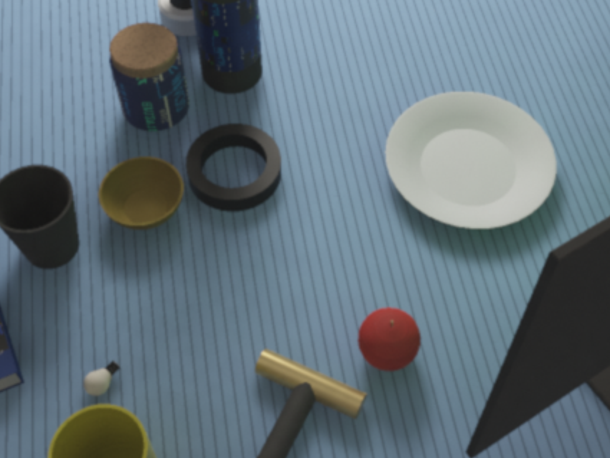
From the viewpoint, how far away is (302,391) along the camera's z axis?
2.923 feet

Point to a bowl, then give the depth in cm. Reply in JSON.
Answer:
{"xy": [141, 193], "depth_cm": 104.2}

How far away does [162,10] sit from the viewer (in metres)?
1.157

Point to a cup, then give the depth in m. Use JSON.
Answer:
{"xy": [36, 207], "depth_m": 0.996}

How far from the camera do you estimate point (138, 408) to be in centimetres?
91.0

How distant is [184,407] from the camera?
910mm

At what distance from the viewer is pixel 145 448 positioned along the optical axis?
774mm

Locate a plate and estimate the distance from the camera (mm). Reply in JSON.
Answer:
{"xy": [471, 160], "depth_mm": 1065}

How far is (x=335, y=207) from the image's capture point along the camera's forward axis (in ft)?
3.397

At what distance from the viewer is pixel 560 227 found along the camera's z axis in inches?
40.13

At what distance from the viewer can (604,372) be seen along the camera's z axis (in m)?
0.915
